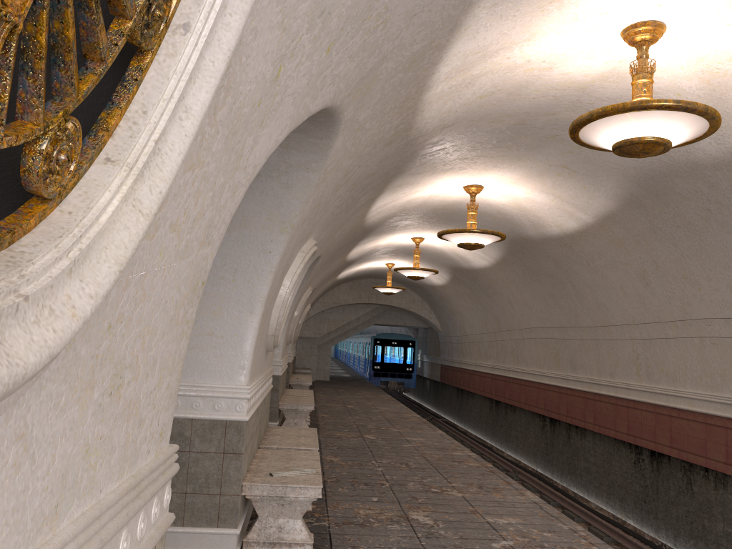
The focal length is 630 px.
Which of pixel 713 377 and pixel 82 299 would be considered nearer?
pixel 82 299

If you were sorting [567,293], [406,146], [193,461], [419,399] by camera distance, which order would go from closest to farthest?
[193,461] < [406,146] < [567,293] < [419,399]

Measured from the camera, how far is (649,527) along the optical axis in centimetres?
947

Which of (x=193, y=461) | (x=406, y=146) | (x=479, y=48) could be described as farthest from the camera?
(x=406, y=146)

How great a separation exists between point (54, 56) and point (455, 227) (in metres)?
12.0

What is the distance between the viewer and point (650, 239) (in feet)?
27.2

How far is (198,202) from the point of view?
171cm

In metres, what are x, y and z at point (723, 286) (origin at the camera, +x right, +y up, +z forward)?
(4.21, -0.14, 7.48)

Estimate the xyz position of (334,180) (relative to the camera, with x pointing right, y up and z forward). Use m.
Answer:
(-0.25, 0.75, 5.06)

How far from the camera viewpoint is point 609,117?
4.33m

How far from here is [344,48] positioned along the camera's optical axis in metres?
2.60

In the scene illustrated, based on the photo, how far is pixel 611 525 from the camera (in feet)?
33.0

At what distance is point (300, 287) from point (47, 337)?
978 centimetres

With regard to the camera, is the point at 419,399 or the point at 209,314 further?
the point at 419,399

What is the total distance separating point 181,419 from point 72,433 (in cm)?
375

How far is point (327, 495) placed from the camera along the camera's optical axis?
6613 millimetres

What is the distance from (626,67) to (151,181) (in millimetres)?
5181

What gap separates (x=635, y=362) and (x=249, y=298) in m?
7.35

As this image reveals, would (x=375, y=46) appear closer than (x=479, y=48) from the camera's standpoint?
Yes

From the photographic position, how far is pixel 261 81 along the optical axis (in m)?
1.84

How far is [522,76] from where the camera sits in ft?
17.6

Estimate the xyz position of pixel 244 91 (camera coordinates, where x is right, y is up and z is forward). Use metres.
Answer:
(-0.33, 0.49, 1.71)

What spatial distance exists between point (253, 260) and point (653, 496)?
774 centimetres
